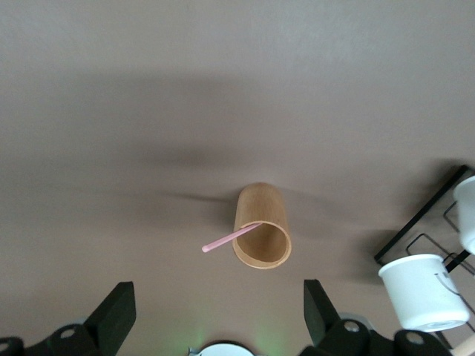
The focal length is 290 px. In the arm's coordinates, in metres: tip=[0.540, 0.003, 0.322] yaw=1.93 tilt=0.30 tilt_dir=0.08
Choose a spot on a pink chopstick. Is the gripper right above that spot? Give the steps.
Pink chopstick: at (236, 233)
Where the gripper would land: (246, 137)
Error right in the image ~ -0.006 m
Error up in the image ~ -0.090 m
Image right, in the arm's axes = (cos(yaw), sin(yaw)) = (cos(1.93), sin(1.93)) = (-0.352, 0.936)
Image up, in the arm's axes = (-sin(yaw), cos(yaw)) = (-0.936, -0.352)
Move = error right * image right + error up * image up = -0.006 * (-0.352, 0.936) + (-0.090) * (-0.936, -0.352) = (0.086, 0.026) m
Goal = tip + move = (0.540, 0.003) + (0.086, 0.026) = (0.626, 0.029) m
Distance to move = sqrt(0.086**2 + 0.026**2) = 0.090 m
Lined up (within 0.02 m)? 0.090 >= 0.02, so no
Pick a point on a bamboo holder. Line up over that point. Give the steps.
Bamboo holder: at (264, 248)
Where the gripper would land: (246, 137)
Error right in the image ~ 0.031 m
Error up in the image ~ -0.153 m
Image right, in the arm's axes = (cos(yaw), sin(yaw)) = (cos(1.93), sin(1.93)) = (-0.352, 0.936)
Image up, in the arm's axes = (-sin(yaw), cos(yaw)) = (-0.936, -0.352)
Move = error right * image right + error up * image up = 0.031 * (-0.352, 0.936) + (-0.153) * (-0.936, -0.352) = (0.132, 0.083) m
Goal = tip + move = (0.540, 0.003) + (0.132, 0.083) = (0.672, 0.086) m
Distance to move = sqrt(0.132**2 + 0.083**2) = 0.156 m
Lined up to begin with (within 0.02 m)? 0.156 >= 0.02, so no
